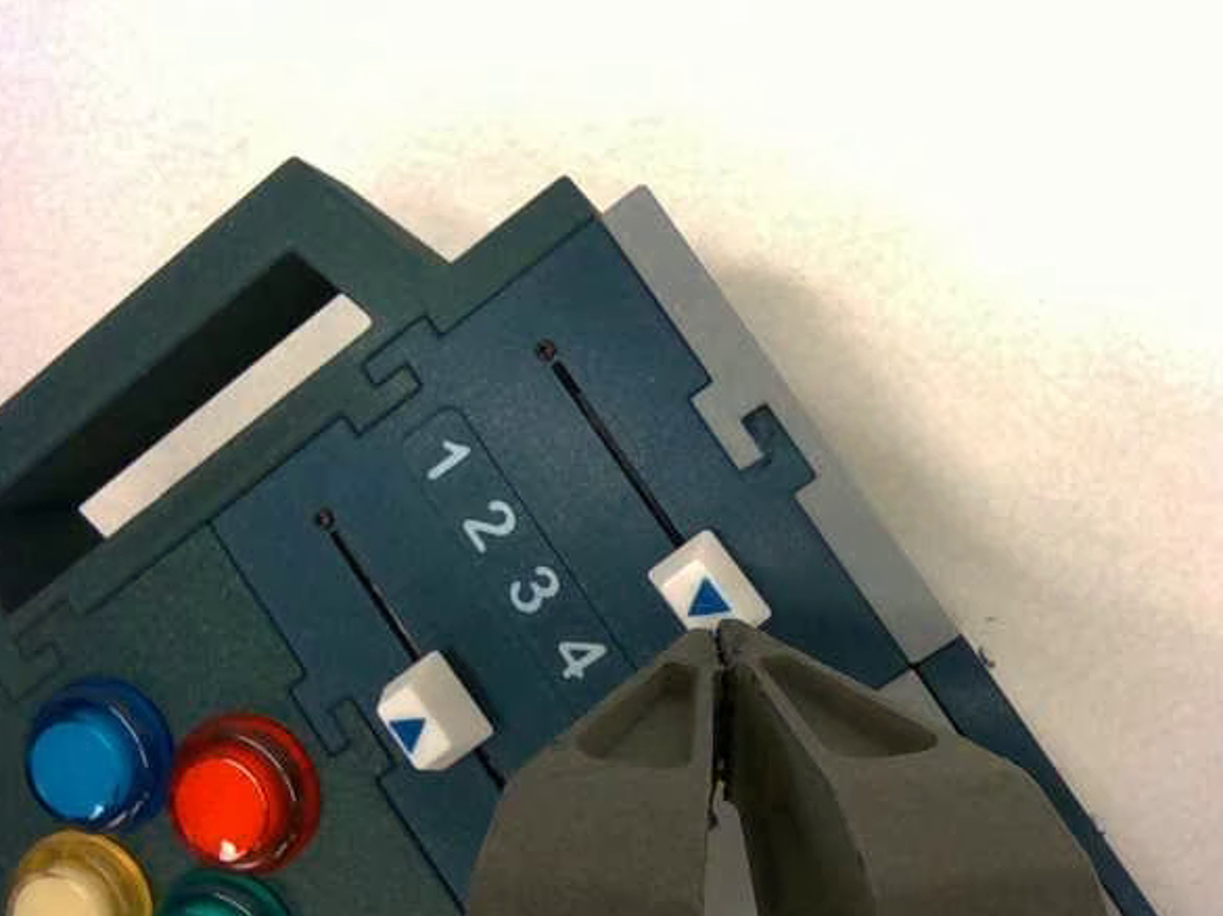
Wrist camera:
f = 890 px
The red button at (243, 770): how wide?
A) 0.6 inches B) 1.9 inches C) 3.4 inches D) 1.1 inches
D
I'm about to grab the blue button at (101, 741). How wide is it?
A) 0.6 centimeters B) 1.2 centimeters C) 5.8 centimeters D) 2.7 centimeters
D
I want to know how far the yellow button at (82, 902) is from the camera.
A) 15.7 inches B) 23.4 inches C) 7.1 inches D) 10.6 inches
C
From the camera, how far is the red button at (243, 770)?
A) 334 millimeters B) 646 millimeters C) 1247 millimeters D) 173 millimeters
D
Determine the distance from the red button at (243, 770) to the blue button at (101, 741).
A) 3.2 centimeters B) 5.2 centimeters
A
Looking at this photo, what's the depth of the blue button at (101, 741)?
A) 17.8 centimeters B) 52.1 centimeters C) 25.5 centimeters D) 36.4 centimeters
A
